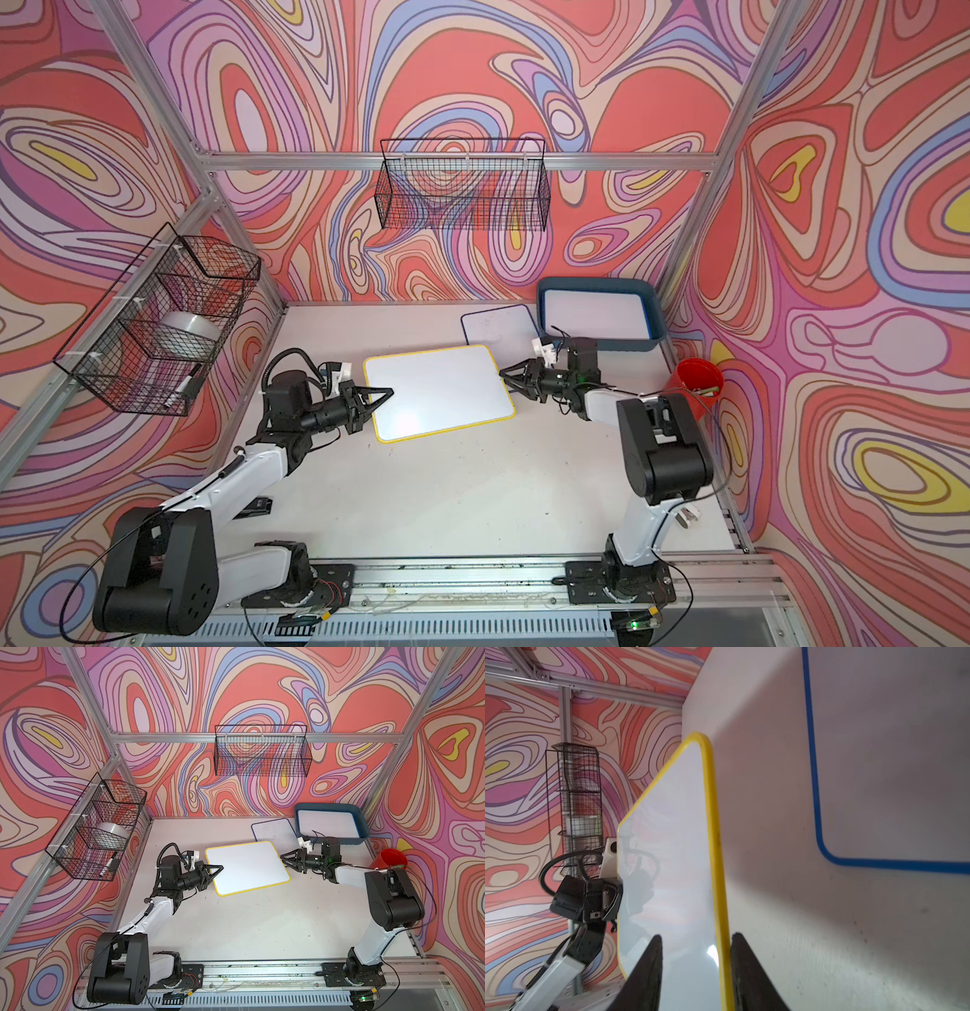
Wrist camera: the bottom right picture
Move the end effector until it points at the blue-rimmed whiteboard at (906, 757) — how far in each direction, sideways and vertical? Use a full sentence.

The gripper is lined up with the blue-rimmed whiteboard at (906, 757) once it moves 12.0 cm right and 7.0 cm up.

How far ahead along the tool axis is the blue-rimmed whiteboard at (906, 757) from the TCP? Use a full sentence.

Depth-wise, along the approach, the blue-rimmed whiteboard at (906, 757) lies in front of the fingers by 6.3 cm.

